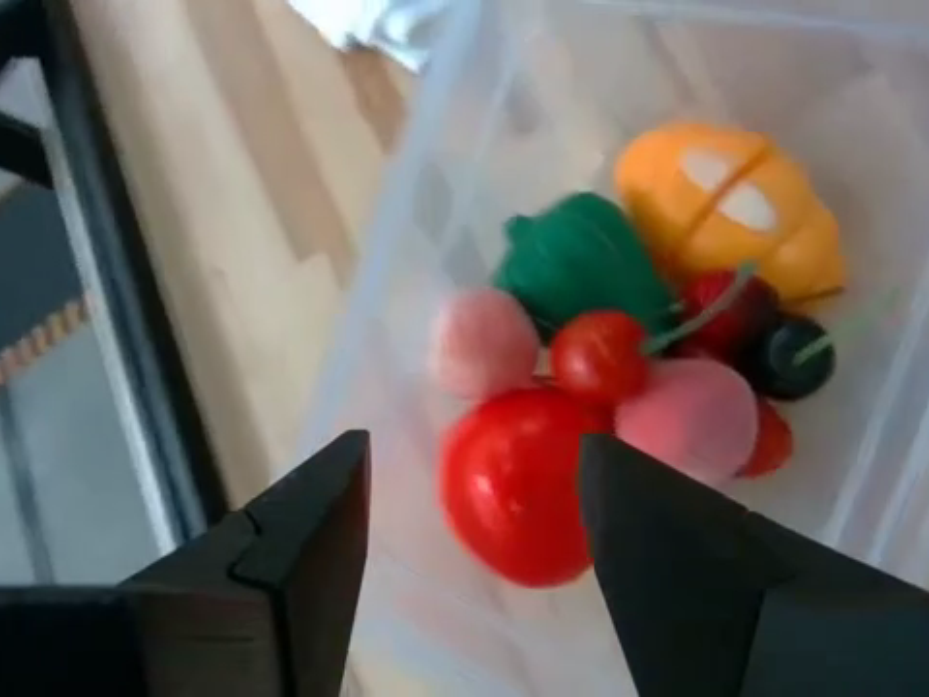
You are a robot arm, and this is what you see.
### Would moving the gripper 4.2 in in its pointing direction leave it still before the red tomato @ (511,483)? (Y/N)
N

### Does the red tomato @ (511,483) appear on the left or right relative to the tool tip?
Right

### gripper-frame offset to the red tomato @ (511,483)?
0.5 in right / 1.2 in down / 1.8 in forward

